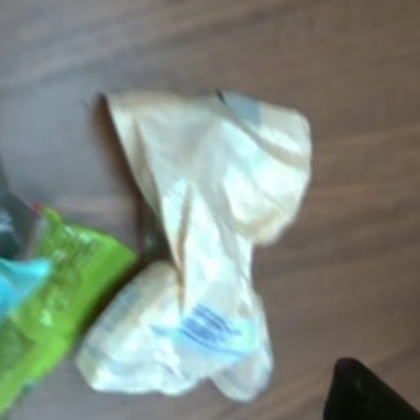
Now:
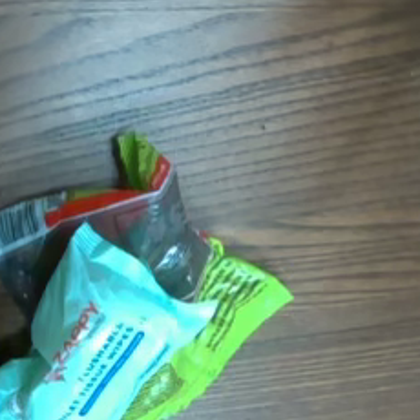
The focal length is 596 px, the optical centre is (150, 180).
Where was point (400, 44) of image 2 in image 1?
[201, 19]
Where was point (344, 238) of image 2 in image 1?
hidden
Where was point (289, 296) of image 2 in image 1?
[131, 256]
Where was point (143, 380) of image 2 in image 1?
out of view
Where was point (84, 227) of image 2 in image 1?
out of view
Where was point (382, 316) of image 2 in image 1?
hidden
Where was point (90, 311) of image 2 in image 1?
out of view
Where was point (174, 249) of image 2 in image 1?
out of view
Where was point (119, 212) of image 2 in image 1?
out of view
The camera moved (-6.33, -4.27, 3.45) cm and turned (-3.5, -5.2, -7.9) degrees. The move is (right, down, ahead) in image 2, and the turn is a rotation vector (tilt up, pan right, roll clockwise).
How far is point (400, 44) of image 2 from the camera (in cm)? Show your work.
In image 1: (201, 19)
Lens distortion: small
Corrected for the turn = (201, 19) rotated by (3.5, 5.2, 7.9) degrees = (282, -11)
Shift in x = 282 - 400 = -118 px
Pixels from centre = 282 - 150 = 132 px
Depth = (focal length * move right - pixels from centre * move ahead) / shift = (596 * (-6.33) - 132 * 3.45) / (-118) = (-3772.68 - 455.4) / (-118) = -4228.08 / (-118) = 35.8 cm
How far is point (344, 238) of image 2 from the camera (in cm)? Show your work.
In image 1: hidden, so can't triangulate
Depth by eye: about 36.2 cm
